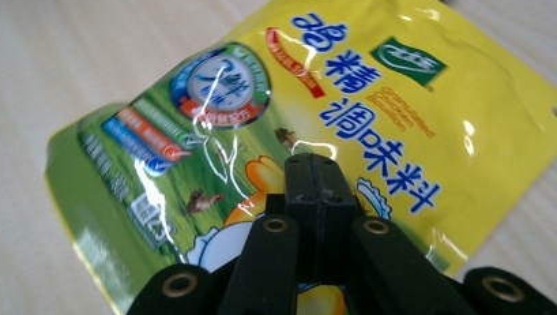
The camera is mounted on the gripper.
Operator: Let me check the distance from the yellow spouted seasoning pouch at (399, 87) to the spot at pixel (184, 251). (in m)
Robot: 0.122m.
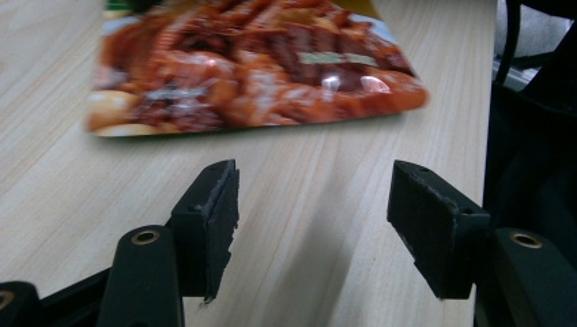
Operator: Let me check the distance from the spot at pixel (417, 224) to the red packet at (259, 67). (in m)
Robot: 0.108m.
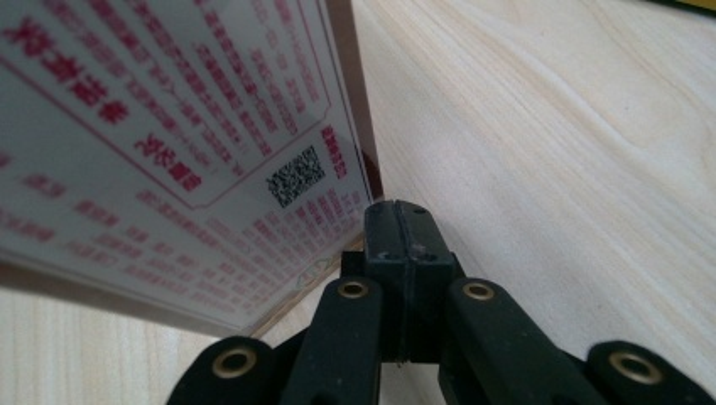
Operator: Let me check the distance from the spot at pixel (576, 220) to the spot at pixel (564, 331). (in m)
Robot: 0.036m.
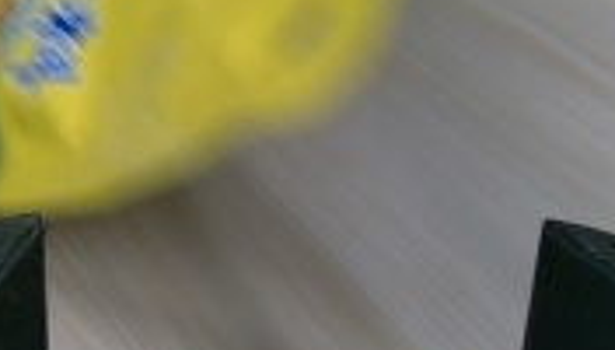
Operator: Let me check the distance from the table at (452, 138) to the spot at pixel (204, 348). (in m)
Robot: 0.085m.
